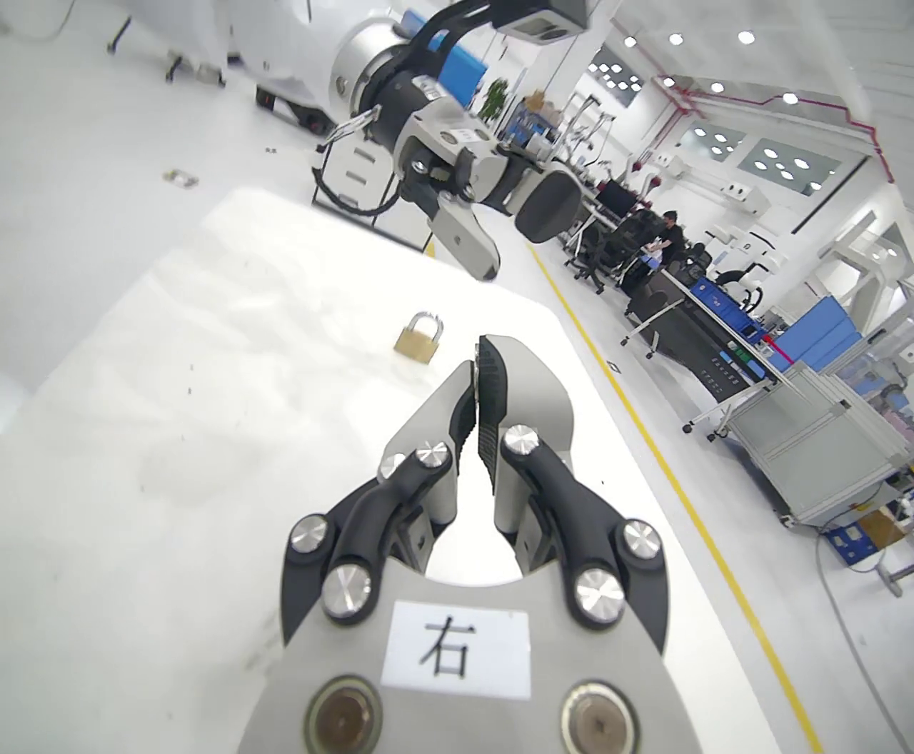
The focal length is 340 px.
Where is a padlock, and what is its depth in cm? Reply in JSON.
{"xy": [420, 337], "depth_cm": 38.7}
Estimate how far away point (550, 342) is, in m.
0.624
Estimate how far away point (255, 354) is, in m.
0.297
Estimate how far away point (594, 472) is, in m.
0.415
